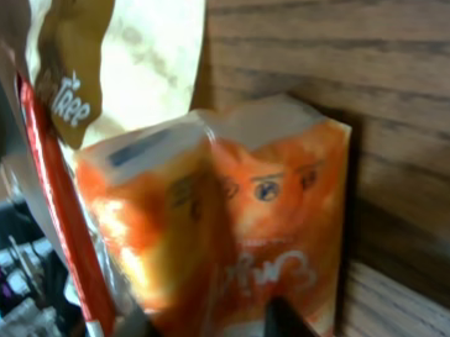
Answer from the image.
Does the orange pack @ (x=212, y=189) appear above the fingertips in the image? Yes
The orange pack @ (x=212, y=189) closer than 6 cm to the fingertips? Yes
